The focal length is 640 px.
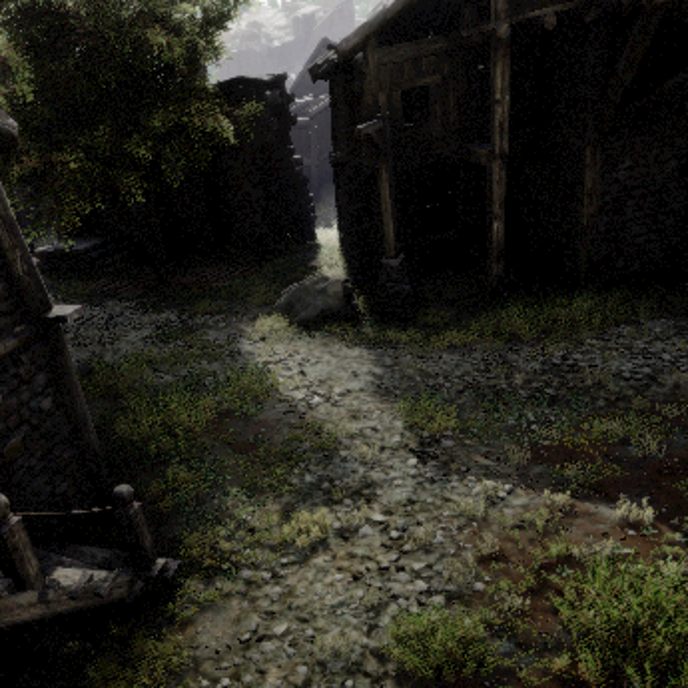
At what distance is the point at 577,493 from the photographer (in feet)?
33.9

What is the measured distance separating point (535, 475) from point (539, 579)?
2.43 metres

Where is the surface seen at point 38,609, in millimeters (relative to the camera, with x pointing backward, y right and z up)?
(-6441, -3388, -2949)

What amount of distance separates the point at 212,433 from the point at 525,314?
8441 millimetres

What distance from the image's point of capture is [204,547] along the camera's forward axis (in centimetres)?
979

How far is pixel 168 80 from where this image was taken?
1902 centimetres

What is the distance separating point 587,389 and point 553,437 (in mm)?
2313

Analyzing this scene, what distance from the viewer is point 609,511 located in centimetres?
989

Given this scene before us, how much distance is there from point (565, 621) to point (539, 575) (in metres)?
0.84

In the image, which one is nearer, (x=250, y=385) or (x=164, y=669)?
(x=164, y=669)

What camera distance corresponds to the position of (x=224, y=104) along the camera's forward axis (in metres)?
23.9

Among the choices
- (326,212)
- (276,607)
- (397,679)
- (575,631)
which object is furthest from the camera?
(326,212)

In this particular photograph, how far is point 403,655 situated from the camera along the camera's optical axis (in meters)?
7.56

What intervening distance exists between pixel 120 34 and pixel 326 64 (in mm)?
5942

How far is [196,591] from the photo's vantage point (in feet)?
28.7

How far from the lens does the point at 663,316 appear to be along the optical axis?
16.2 meters

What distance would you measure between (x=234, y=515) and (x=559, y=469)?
532cm

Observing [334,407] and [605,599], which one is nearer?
[605,599]

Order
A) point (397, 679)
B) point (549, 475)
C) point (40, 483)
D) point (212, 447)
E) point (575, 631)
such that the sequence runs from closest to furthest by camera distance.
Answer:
point (397, 679), point (575, 631), point (40, 483), point (549, 475), point (212, 447)

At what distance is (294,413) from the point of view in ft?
42.6

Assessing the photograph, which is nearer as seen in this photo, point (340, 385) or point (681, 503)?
point (681, 503)

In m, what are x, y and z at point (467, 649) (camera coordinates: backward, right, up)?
(-7.62, 1.42, -3.64)

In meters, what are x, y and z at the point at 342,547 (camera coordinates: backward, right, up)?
(-9.56, -0.07, -3.10)
